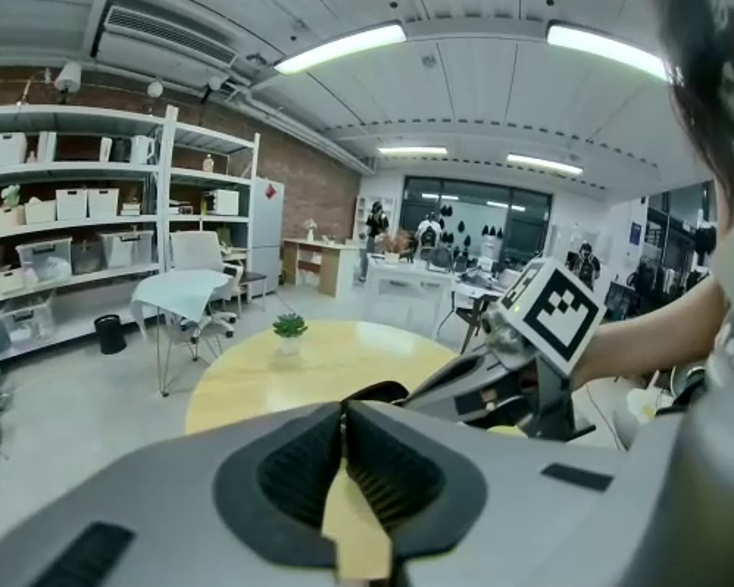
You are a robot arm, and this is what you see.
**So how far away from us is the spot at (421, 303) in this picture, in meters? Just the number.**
1.598

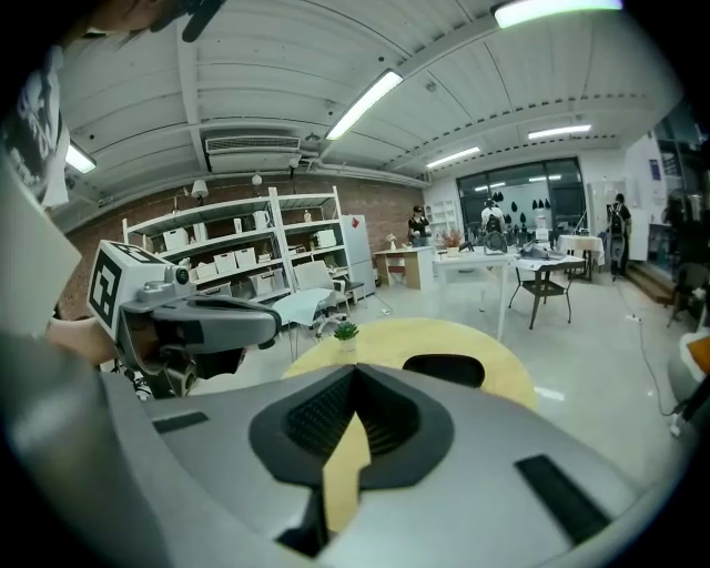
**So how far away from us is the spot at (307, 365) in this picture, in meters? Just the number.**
0.447

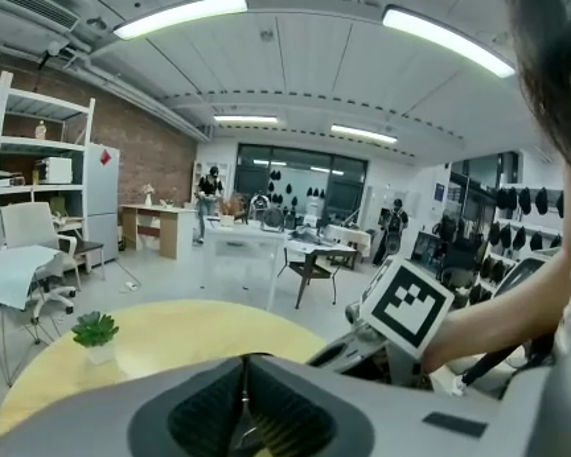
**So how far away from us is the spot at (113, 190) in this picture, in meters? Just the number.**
1.929

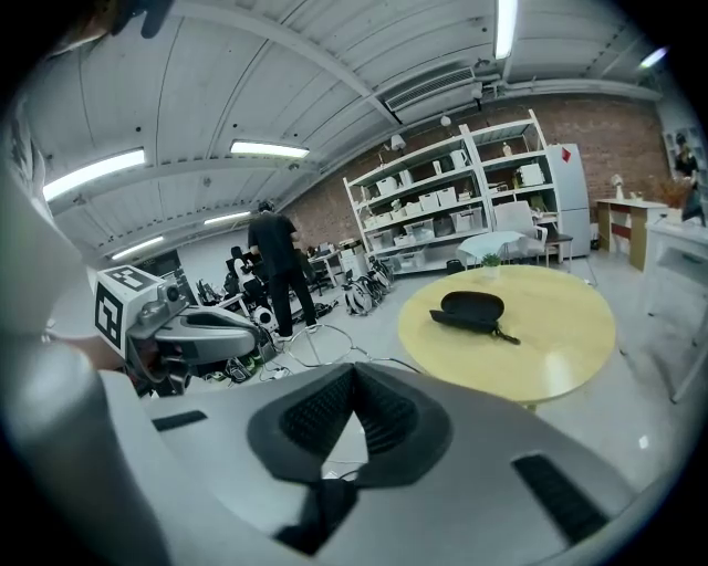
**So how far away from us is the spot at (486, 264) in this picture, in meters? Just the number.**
0.484

